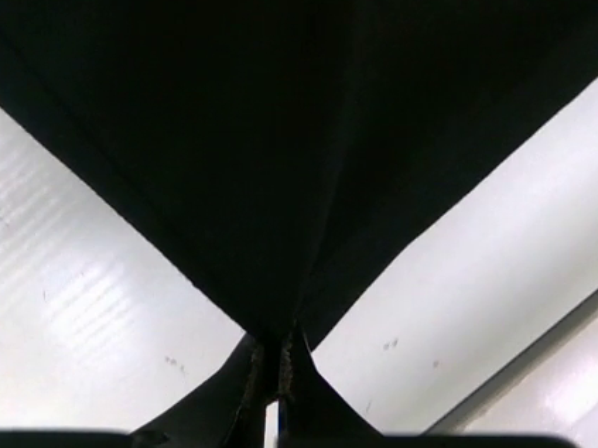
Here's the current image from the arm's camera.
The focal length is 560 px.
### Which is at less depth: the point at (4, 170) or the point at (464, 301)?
The point at (4, 170).

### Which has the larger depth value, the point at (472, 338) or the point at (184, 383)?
The point at (472, 338).

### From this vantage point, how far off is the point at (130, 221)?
Roughly 21.9 cm.

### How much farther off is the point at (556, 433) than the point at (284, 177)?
Roughly 17.5 cm.

